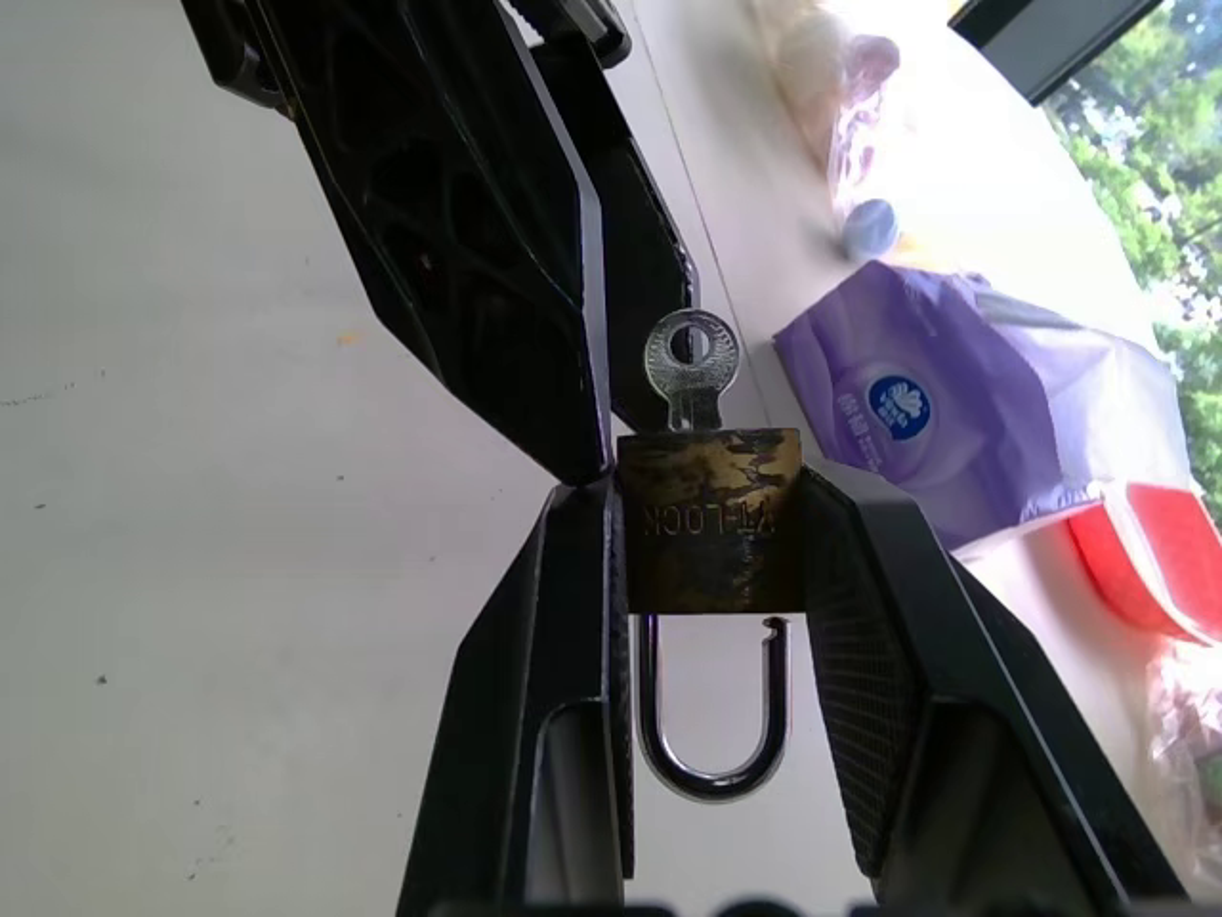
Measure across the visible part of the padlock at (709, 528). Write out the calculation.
True size ≈ 6.4 cm
Endpoints: (706, 313), (715, 801)
Size in pixels = √((715 - 706)² + (801 - 313)²) = 488 px
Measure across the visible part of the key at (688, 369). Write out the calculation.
True size ≈ 1.2 cm
Endpoints: (646, 369), (737, 369)
Size in pixels = 737 - 646 = 91 px
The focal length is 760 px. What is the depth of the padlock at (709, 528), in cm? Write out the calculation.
Depth = focal length · true size / size in pixels = 760 · 6.4 / 488 = 10.0 cm
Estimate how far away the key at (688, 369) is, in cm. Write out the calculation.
Depth = focal length · true size / size in pixels = 760 · 1.2 / 91 = 10.0 cm
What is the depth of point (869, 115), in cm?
40.7
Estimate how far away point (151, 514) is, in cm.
17.3
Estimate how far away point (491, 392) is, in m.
0.09
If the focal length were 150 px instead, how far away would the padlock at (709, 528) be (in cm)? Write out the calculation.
Depth = focal length · true size / size in pixels = 150 · 6.4 / 488 = 2.0 cm
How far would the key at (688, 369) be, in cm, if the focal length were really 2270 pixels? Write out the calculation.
Depth = focal length · true size / size in pixels = 2270 · 1.2 / 91 = 29.9 cm
